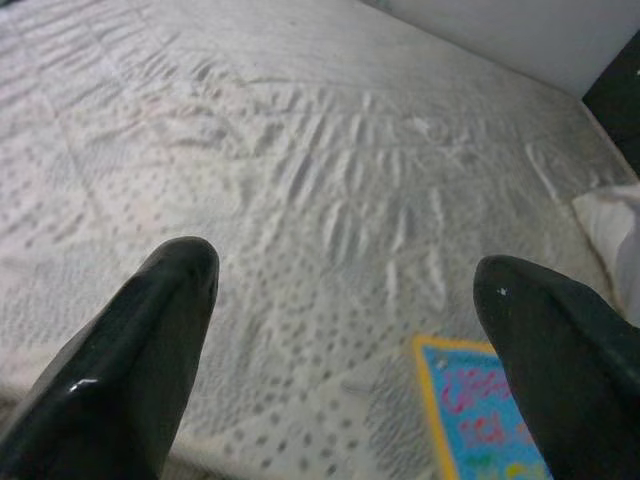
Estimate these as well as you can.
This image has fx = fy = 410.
<question>Pick the nearer of the surface at (x=623, y=231) and the surface at (x=255, y=170).</question>
<answer>the surface at (x=255, y=170)</answer>
<question>Please give distance of the surface at (x=489, y=93) from the surface at (x=508, y=249). No need to be exact.</question>
<answer>25 in</answer>
<question>Please report the distance between the lens and the surface at (x=546, y=276). No need to be exact.</question>
<answer>3 in</answer>
<question>Where along the depth axis is the surface at (x=489, y=93), counting from the camera? No need to be exact.</question>
<answer>43 in</answer>
<question>Quick one: depth of the surface at (x=200, y=96)? No need to be exact.</question>
<answer>24 in</answer>
<question>between the surface at (x=279, y=370) and the surface at (x=508, y=249) which is further from camera</question>
<answer>the surface at (x=508, y=249)</answer>
<question>Measure the straight-line distance from the surface at (x=279, y=370) to the surface at (x=546, y=276). No need to be exact.</question>
<answer>12 in</answer>
<question>Estimate, in the real 3D scene, the distance from the surface at (x=200, y=96) to the surface at (x=255, y=170). No need to be exact.</question>
<answer>7 in</answer>
